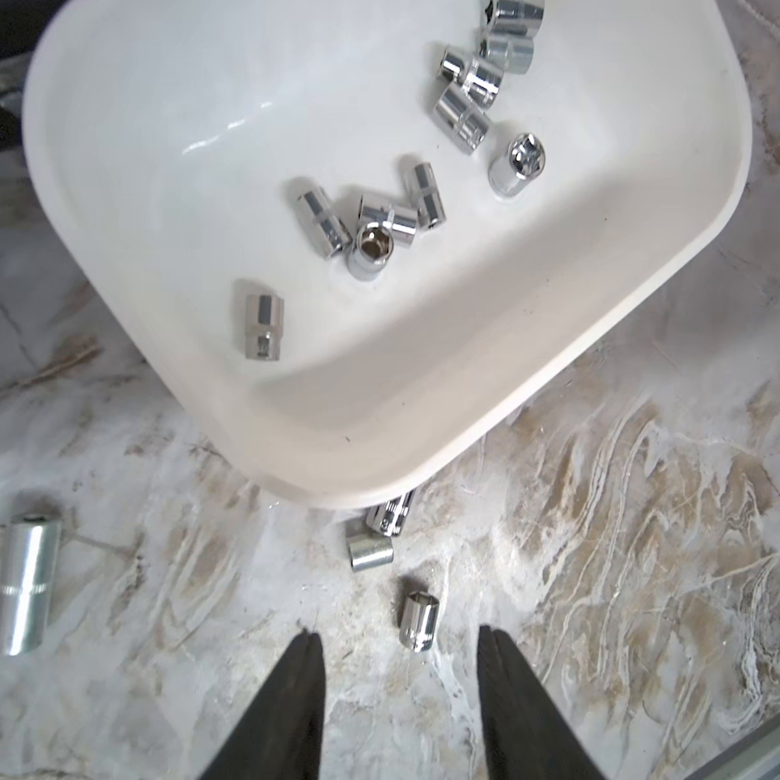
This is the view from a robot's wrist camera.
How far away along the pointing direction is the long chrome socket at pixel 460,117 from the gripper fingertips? 0.172 m
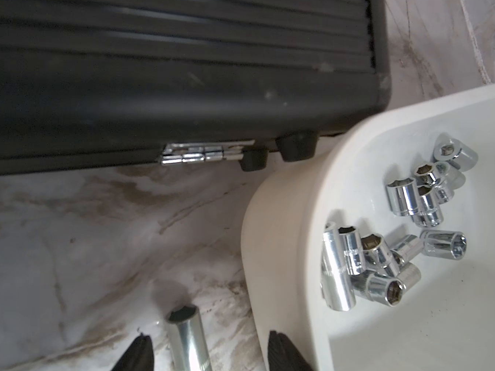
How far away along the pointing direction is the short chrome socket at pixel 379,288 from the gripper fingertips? 0.048 m
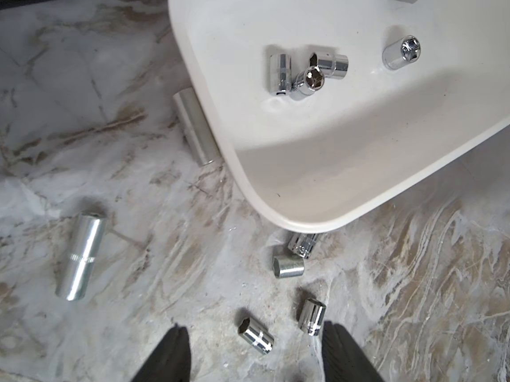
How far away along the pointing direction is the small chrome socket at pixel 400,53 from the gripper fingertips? 0.181 m
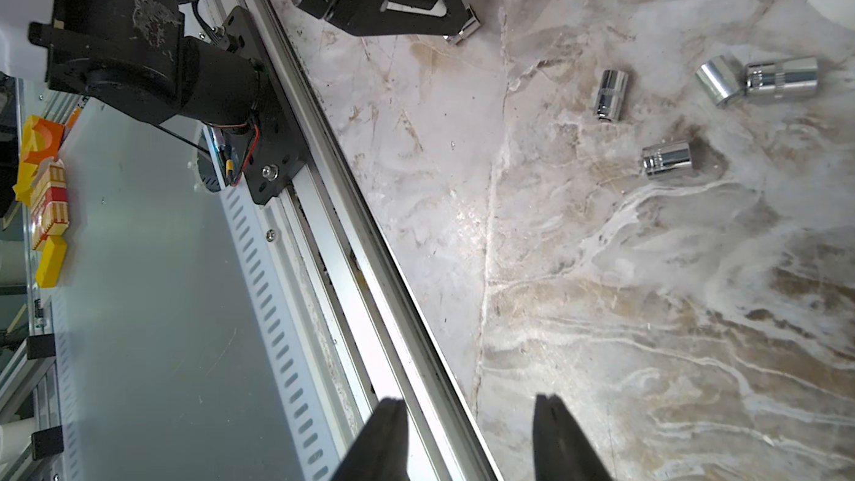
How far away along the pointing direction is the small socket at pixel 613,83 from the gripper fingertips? 0.159 m
